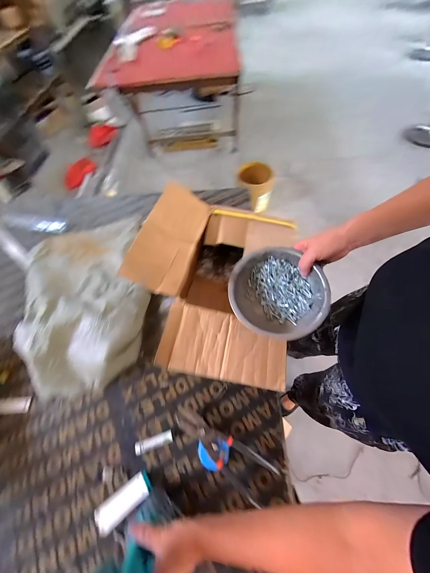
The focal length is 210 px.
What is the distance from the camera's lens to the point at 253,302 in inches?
17.65

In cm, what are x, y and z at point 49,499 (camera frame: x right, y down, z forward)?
(-37.0, 47.6, 47.5)

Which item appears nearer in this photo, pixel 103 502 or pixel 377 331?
pixel 377 331

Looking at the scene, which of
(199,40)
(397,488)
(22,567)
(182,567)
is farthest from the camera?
(199,40)

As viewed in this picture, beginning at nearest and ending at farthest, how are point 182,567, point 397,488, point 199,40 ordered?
point 182,567, point 397,488, point 199,40

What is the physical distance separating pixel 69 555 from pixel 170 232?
735mm

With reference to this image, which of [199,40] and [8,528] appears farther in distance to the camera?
[199,40]

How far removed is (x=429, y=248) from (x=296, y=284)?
0.677 ft

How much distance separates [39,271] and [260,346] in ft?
2.40

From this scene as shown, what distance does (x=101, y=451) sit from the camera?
516mm

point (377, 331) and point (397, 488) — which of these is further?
point (397, 488)

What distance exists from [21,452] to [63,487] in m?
0.14

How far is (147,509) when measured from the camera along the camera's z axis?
40.1cm

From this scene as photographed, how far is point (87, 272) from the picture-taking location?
0.71 metres

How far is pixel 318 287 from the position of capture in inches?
16.82

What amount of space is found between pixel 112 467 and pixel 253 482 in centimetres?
33.0

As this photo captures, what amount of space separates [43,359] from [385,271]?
76.6cm

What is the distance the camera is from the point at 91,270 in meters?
0.72

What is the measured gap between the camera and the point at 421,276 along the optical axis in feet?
1.12

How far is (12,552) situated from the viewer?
1.466ft

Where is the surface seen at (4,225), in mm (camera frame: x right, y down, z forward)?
(-902, -260, 908)

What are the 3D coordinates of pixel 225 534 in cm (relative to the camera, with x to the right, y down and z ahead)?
(1.5, 37.6, 32.1)

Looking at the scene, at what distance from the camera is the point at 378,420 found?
397mm
